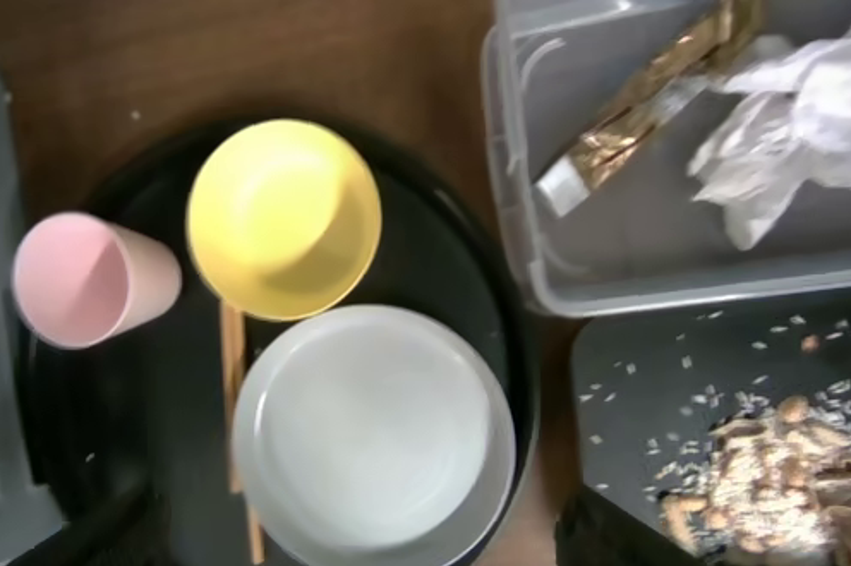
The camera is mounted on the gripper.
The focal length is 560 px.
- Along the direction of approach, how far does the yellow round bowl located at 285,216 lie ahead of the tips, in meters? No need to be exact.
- 0.29 meters.
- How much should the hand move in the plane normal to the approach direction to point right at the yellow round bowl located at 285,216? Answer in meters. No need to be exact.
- Left: 0.05 meters, down: 0.03 meters.
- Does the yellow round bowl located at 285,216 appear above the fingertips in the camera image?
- Yes.
